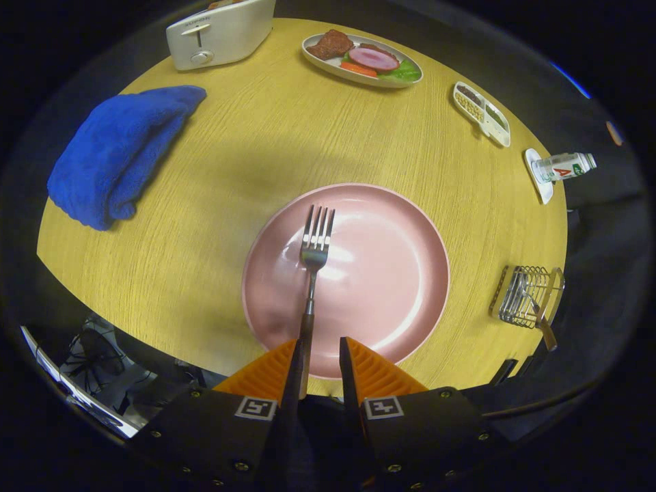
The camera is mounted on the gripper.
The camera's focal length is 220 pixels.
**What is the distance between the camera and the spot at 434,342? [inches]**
10 in.

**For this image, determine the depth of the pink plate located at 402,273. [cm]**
23 cm.

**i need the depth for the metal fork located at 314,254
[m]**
0.21 m.

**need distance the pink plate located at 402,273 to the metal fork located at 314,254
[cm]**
10 cm.

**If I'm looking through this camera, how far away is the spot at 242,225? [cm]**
21 cm.

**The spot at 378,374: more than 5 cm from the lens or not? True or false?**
True.

